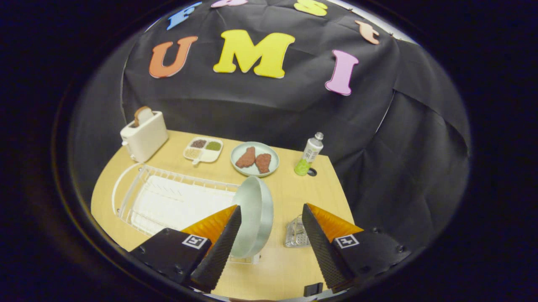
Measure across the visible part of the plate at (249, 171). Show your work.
Actual span: about 20.4 cm
Edges: (231, 156), (278, 161)
Apparent span = sqrt((278 - 231)^2 + (161 - 156)^2) = 47 px
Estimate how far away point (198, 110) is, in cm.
61.1
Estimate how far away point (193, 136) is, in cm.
64.5
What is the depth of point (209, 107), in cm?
60.6
